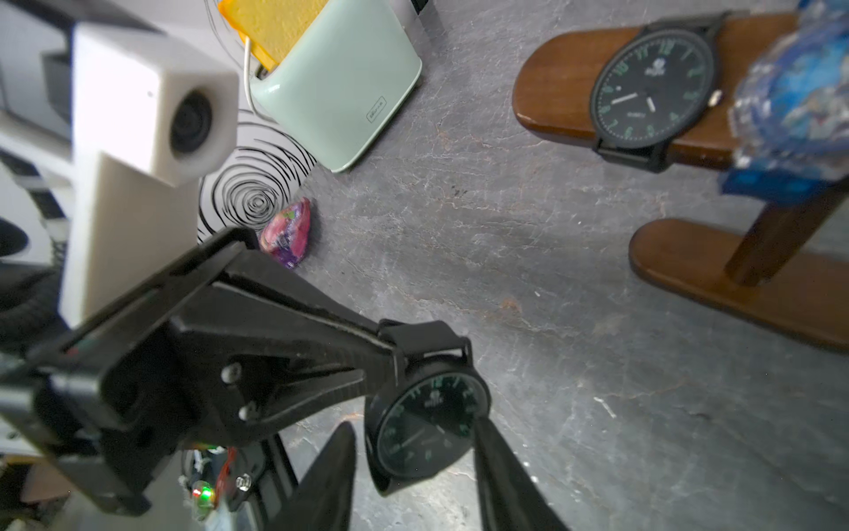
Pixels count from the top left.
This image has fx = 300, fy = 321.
- side-to-side offset of the dark brown wooden T-shaped stand at 750,275 from fingertips
- 7.7 inches right
- Move the end effector until it points at the round black watch at 652,94 — how far in each direction, sideways and vertical?
- 3.6 inches right, 3.6 inches up
- What is the vertical displacement of the dark brown wooden T-shaped stand at 750,275 from the gripper axis in the gripper frame?
- 0.2 inches up
- How far forward until the jaws are level with the round black watch at 652,94?
- 2.7 inches
- how far ahead of the gripper tips is the dark brown wooden T-shaped stand at 750,275 along its axis
- 3.6 inches
